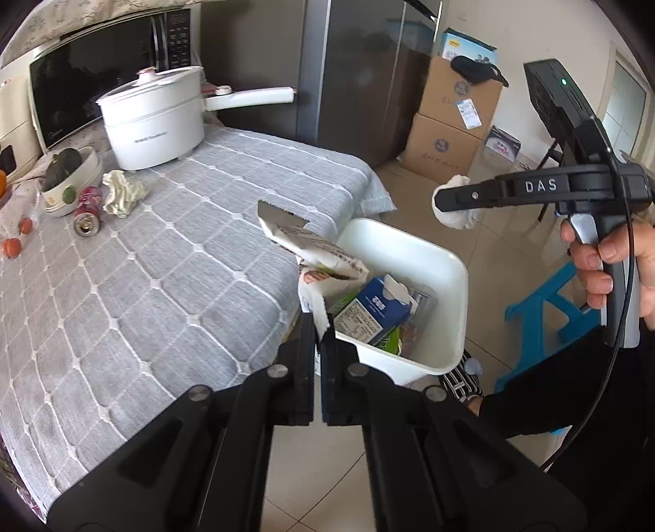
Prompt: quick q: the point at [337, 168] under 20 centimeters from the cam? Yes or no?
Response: no

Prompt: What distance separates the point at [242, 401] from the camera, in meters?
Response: 0.062 meters from the camera.

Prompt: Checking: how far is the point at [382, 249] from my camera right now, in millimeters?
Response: The depth is 442 millimeters.

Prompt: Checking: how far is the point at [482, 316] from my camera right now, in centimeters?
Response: Its depth is about 61.2 centimeters.

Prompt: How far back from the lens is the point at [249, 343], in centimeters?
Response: Looks like 22.7 centimeters.

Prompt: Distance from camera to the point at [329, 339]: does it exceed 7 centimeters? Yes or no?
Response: yes

